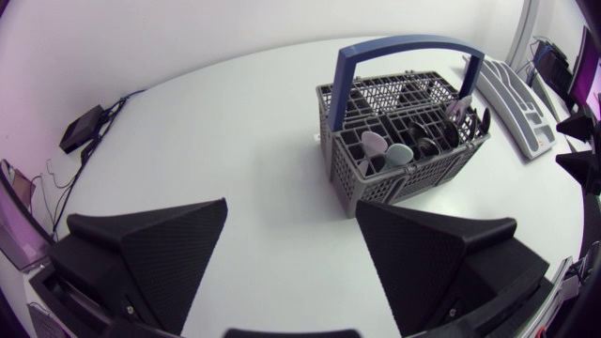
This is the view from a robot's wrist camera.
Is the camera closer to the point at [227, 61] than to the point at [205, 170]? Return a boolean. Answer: false
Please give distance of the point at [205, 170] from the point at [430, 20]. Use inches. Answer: 35.6 inches
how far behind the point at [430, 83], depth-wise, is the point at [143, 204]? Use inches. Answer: 2.5 inches
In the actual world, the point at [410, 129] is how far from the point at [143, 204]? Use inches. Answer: 17.8 inches
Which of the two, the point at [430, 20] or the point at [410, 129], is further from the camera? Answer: the point at [430, 20]
